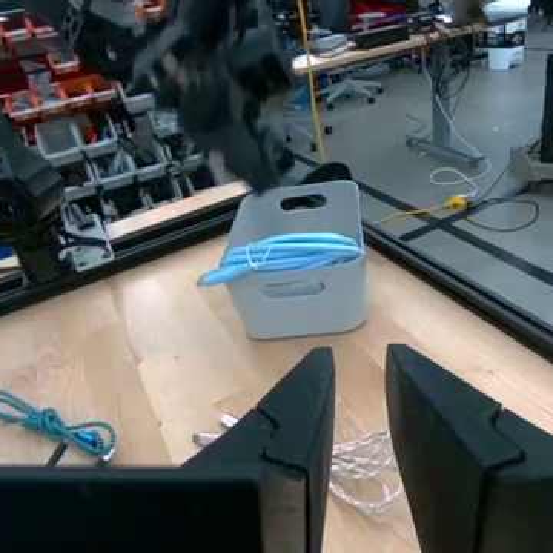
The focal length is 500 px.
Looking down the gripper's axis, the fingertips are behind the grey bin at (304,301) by 31 cm.
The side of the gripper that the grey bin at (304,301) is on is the left.
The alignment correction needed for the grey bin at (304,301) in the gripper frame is 2 cm to the left and 12 cm down.
